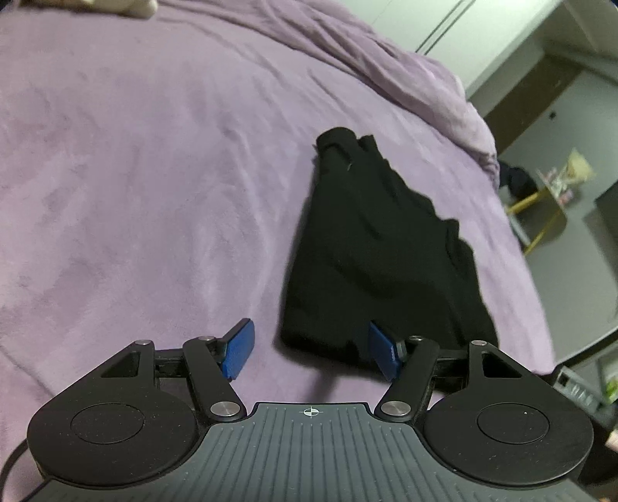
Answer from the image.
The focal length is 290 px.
* **dist the bunched purple duvet at pixel <386, 65> to the spot at pixel <129, 111>:** 746 mm
* **more distant: the bunched purple duvet at pixel <386, 65> or the yellow side table at pixel <549, 208>:** The yellow side table
* **more remote of the small black garment at pixel <370, 251> and the spot at pixel <245, 161>:** The spot at pixel <245, 161>
* **range to the purple bedspread at pixel <155, 174>:** 194 mm
* **the small black garment at pixel <370, 251> ↔ the spot at pixel <422, 189> distance:** 278 mm
* **spatial distance the purple bedspread at pixel <155, 174> to the yellow side table at pixel <549, 208>:** 2520 mm
* **camera-to-spot at pixel <129, 111> distance:** 215 mm
* **deeper object, the spot at pixel <72, 324> vs the spot at pixel <523, 102>:** The spot at pixel <523, 102>
